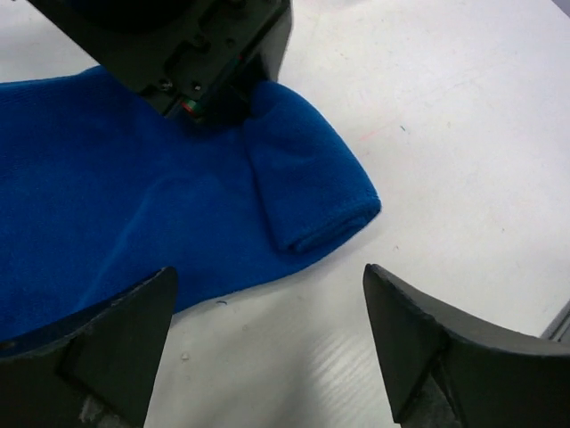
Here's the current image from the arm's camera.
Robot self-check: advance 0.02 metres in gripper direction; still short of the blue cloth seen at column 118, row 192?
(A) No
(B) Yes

(B)

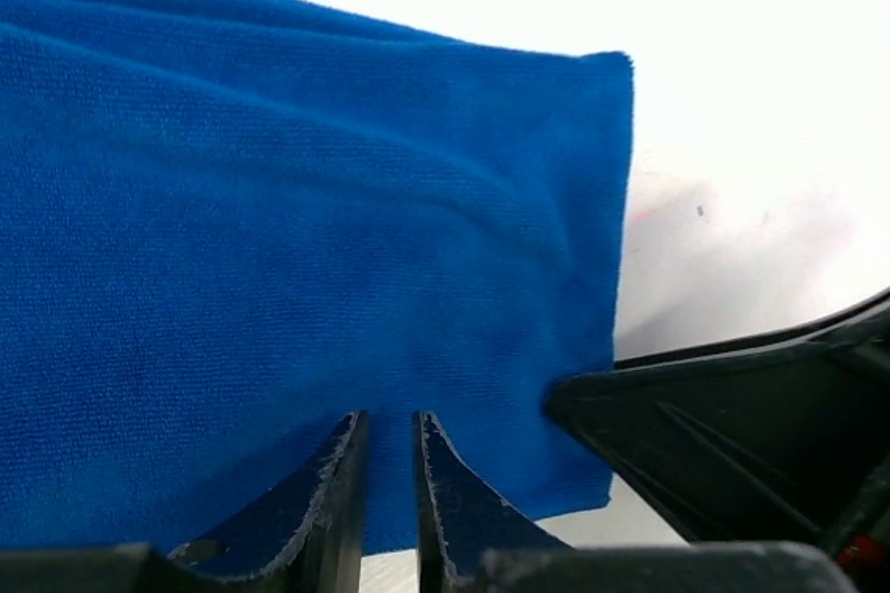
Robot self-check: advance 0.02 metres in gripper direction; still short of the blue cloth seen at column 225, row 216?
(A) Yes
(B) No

(A)

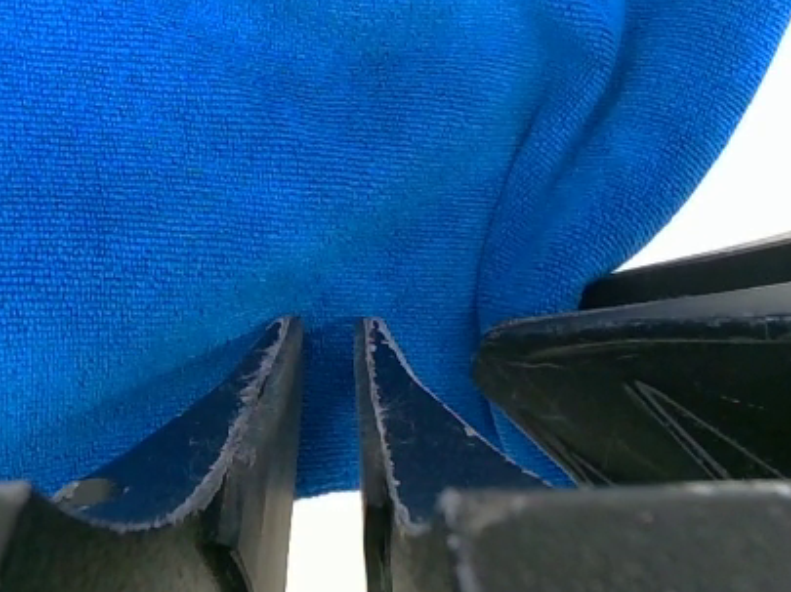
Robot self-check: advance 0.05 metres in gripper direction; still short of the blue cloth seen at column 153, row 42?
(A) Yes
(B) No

(B)

